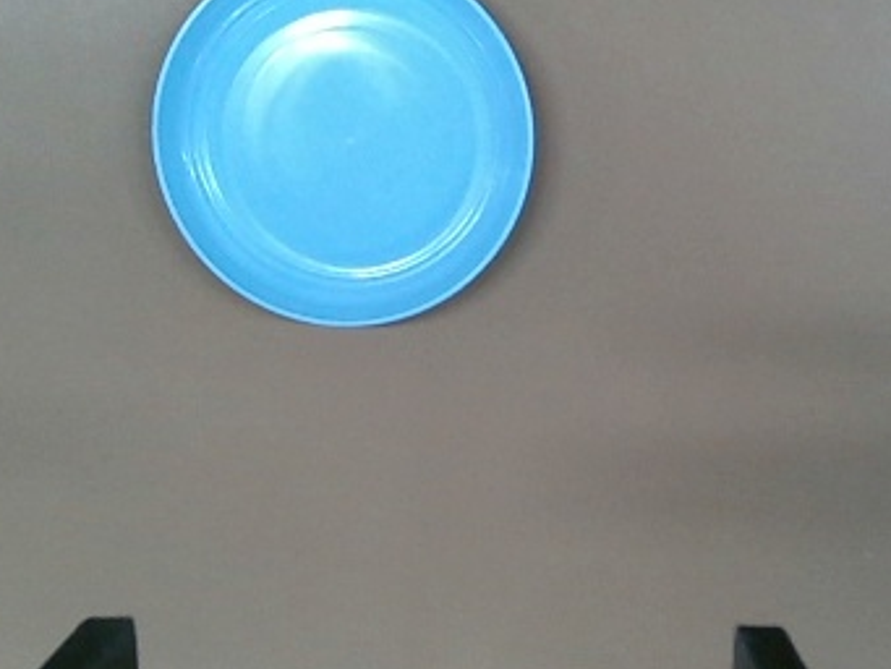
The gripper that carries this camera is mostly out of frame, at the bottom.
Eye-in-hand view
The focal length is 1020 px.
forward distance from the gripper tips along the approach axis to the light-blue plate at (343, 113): 15.4 inches.
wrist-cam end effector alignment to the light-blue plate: 2.9 inches left; 4.0 inches up.
